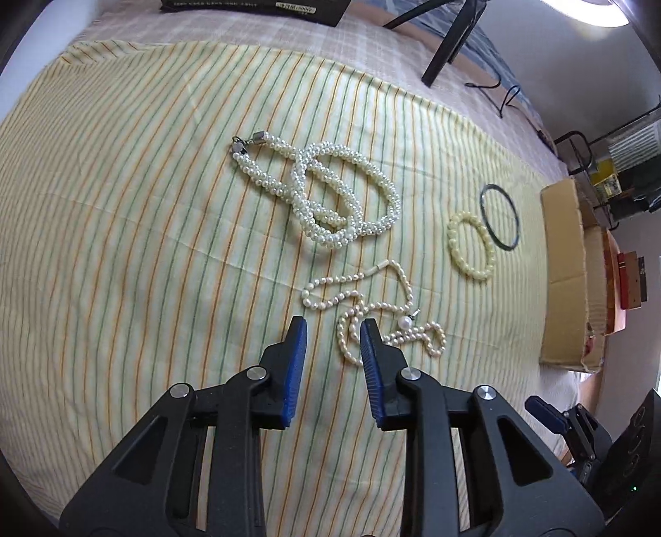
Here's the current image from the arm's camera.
When you look at this picture and think about how far things are from the camera, which would you say is nearer, the point at (285, 408) or the point at (403, 463)?
The point at (285, 408) is closest.
When you look at this picture and think about how far things are from the camera, which would you say is nearer, the point at (113, 250) or the point at (198, 167)?
The point at (113, 250) is closest.
When you look at this picture and think about how far things are from the camera, which would you say is nearer, the point at (393, 210) or the point at (374, 360)?
The point at (374, 360) is closest.
How much distance separates the camera from the point at (312, 68)?
I'd estimate 172 mm.
Based on this photo, what's the distance between the point at (403, 463) and the point at (374, 360)?
Straight line: 121 mm.
